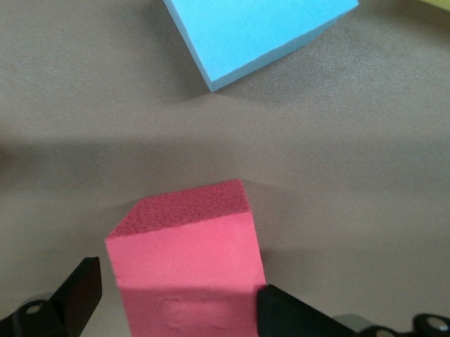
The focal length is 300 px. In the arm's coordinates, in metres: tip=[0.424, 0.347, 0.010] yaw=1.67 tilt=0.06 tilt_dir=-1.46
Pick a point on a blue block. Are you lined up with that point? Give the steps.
Blue block: pixel (240, 18)
Where the gripper would land: (185, 262)
Offset right in the image ≈ 0.027 m
Offset up in the image ≈ 0.114 m
Image right, in the arm's axes = (cos(yaw), sin(yaw)) = (cos(1.67), sin(1.67)) = (-0.099, 0.995)
Image up, in the arm's axes = (-sin(yaw), cos(yaw)) = (-0.995, -0.099)
Move = offset right · image right + offset up · image up = 0.027 · (-0.099, 0.995) + 0.114 · (-0.995, -0.099) = (-0.116, 0.016) m
Target = tip + move = (0.424, 0.347) + (-0.116, 0.016) = (0.308, 0.363) m
Distance to move = √((-0.116)² + 0.016²) = 0.117 m
Lined up (within 0.02 m)? 0.117 ≥ 0.02, so no
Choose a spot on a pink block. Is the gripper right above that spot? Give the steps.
Pink block: pixel (183, 251)
Where the gripper would land: (185, 262)
Offset right in the image ≈ 0.006 m
Offset up in the image ≈ 0.028 m
Image right, in the arm's axes = (cos(yaw), sin(yaw)) = (cos(1.67), sin(1.67)) = (-0.099, 0.995)
Image up, in the arm's axes = (-sin(yaw), cos(yaw)) = (-0.995, -0.099)
Move = offset right · image right + offset up · image up = 0.006 · (-0.099, 0.995) + 0.028 · (-0.995, -0.099) = (-0.028, 0.003) m
Target = tip + move = (0.424, 0.347) + (-0.028, 0.003) = (0.396, 0.350) m
Distance to move = √((-0.028)² + 0.003²) = 0.028 m
Lined up (within 0.02 m)? 0.028 ≥ 0.02, so no
